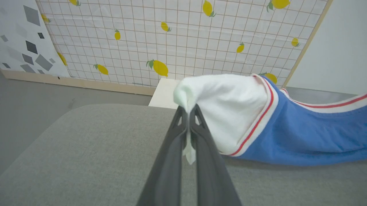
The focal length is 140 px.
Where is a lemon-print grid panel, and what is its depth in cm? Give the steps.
Pixel: (172, 43)
Opposite edges: (54, 43), (305, 43)
Apparent size = 305 - 54 = 251 px
Real size ≈ 124.3 cm
Depth = focal length × real size / apparent size = 140 × 124.3 / 251 = 69.3 cm
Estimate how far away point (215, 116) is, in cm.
12.8
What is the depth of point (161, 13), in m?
0.59
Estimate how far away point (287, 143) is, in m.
0.16
